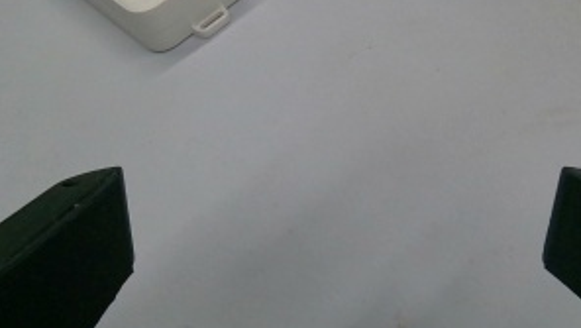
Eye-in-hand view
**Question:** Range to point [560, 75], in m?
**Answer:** 0.190 m

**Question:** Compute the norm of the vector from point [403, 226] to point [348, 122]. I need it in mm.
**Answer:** 55 mm

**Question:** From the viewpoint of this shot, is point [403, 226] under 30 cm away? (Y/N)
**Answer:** Y

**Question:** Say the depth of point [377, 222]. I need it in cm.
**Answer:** 16.7 cm

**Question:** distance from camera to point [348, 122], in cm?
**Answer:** 19.4 cm

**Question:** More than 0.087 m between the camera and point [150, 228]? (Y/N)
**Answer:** Y

